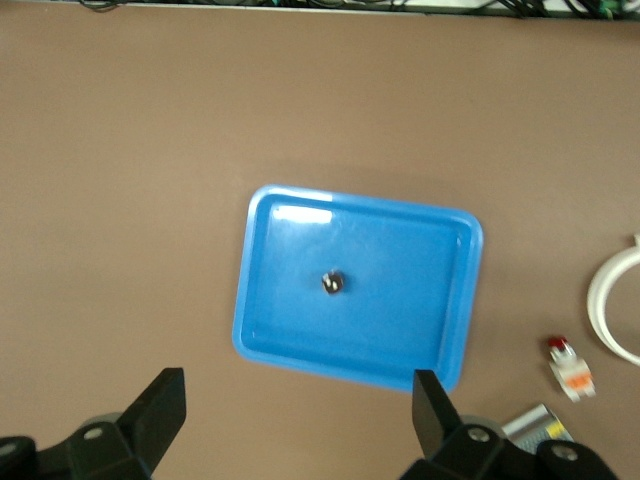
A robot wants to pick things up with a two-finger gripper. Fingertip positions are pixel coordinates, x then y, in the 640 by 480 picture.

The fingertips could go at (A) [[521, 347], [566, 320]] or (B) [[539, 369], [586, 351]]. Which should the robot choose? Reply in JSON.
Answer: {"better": "B", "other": "misses"}

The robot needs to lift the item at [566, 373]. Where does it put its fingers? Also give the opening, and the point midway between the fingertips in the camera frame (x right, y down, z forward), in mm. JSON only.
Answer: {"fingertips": [[543, 371], [585, 356]], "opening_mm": 60, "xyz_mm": [343, 170, 545]}

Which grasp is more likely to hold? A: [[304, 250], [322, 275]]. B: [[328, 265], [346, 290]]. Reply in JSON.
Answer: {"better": "B", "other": "finger_hits_object"}

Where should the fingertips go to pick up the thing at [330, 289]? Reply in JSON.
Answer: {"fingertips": [[321, 270], [348, 290]]}

